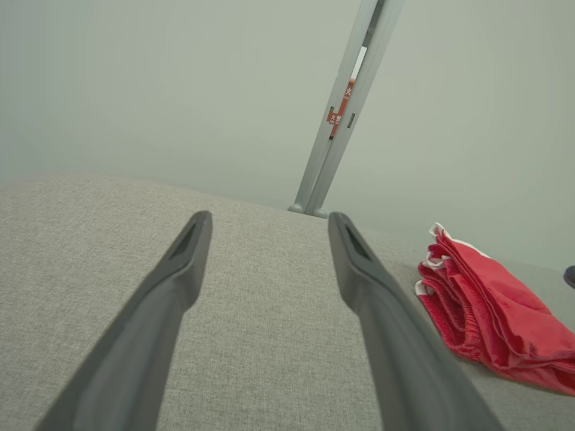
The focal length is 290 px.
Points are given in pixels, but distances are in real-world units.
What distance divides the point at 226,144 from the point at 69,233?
463 millimetres

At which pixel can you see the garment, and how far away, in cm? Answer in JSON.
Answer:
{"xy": [500, 317], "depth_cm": 27.2}

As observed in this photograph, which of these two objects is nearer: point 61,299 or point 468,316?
point 61,299

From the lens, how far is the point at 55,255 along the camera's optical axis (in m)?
0.253

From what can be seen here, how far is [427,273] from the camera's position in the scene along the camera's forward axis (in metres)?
0.356

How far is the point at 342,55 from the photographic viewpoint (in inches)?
24.42

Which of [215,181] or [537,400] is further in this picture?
[215,181]

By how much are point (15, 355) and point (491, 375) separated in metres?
0.387

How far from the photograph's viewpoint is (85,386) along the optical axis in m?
0.050

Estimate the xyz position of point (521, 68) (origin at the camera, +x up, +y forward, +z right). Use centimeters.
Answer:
(33.0, 66.7, 52.4)

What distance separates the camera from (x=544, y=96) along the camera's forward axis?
0.702 metres

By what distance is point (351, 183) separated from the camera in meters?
0.778

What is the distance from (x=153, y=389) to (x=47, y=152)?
849 mm

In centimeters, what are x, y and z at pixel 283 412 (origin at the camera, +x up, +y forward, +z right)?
(-13.4, 20.2, -0.3)

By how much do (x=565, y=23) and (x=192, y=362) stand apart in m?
0.941

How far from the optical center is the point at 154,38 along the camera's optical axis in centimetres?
56.8

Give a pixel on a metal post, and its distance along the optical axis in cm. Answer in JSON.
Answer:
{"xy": [338, 113], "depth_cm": 68.4}

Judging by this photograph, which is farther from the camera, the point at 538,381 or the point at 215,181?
the point at 215,181

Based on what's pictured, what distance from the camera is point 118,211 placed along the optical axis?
1.103 ft
